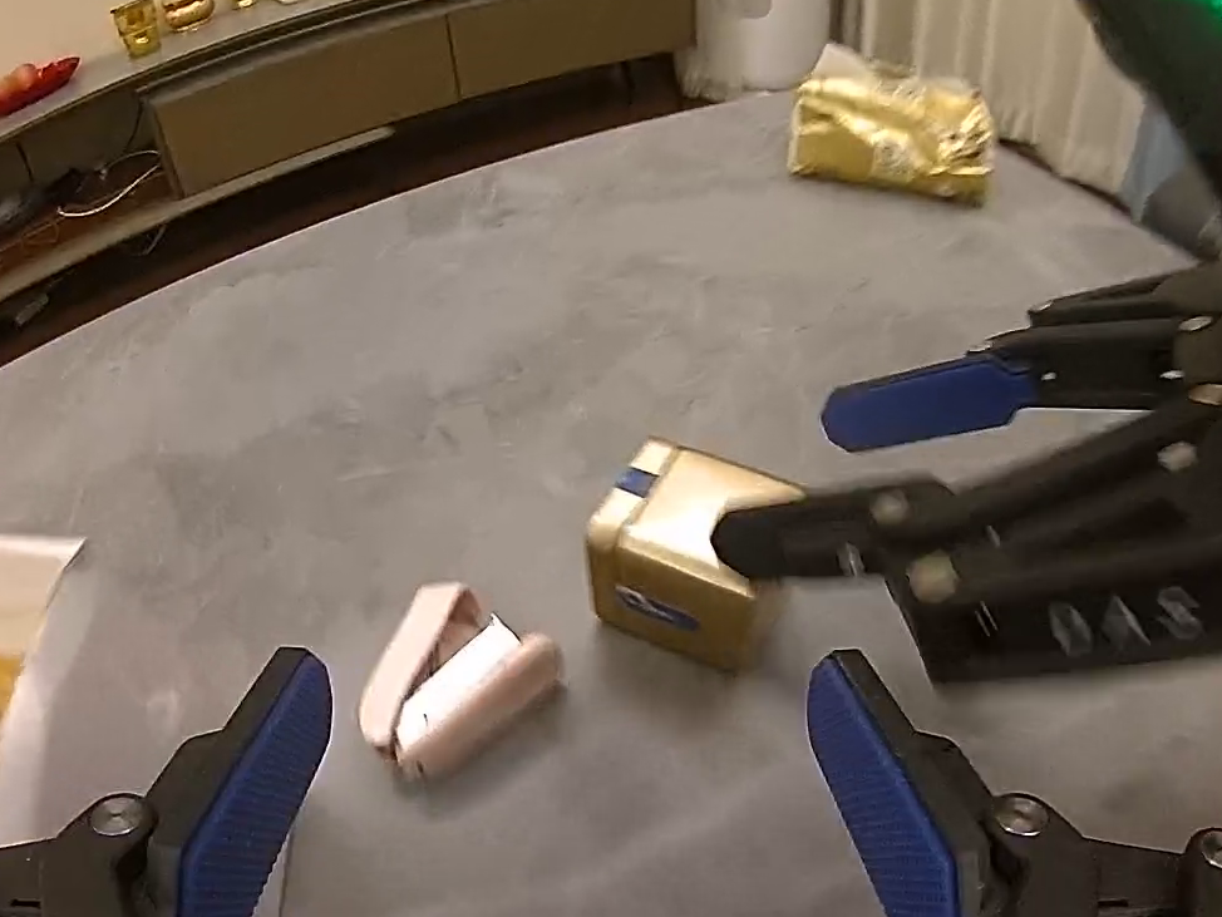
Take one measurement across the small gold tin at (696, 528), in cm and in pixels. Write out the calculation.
Real size ≈ 6.1 cm
Endpoints: (652, 645), (723, 459)
Size in pixels = √((723 - 652)² + (645 - 459)²) = 199 px
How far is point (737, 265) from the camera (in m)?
0.395
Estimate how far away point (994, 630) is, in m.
0.092
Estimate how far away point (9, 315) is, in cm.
132.0
